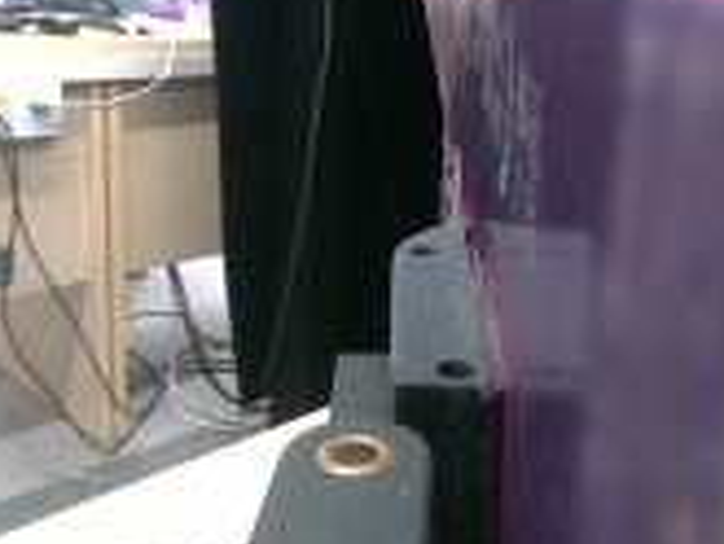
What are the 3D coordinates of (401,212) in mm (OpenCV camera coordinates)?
(71, -103, 1647)

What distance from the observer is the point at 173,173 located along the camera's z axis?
1695 mm

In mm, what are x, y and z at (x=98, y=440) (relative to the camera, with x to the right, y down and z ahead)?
(-478, 308, 1771)

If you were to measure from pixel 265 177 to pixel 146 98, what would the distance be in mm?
270

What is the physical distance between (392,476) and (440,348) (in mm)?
23

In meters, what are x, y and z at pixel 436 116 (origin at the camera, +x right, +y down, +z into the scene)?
(0.131, -0.268, 1.625)

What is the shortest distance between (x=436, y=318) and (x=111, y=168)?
156.9 centimetres

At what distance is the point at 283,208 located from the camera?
60.70 inches

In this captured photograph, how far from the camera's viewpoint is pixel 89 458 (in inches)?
67.33

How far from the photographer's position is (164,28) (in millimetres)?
1754

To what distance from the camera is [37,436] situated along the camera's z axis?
177.7 cm

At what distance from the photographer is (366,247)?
1647 millimetres

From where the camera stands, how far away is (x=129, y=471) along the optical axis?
66.39 inches

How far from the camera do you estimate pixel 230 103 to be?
4.774 ft

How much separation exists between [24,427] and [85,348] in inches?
9.06

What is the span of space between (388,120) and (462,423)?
151.3 cm

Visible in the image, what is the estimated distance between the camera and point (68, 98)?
1.533 meters
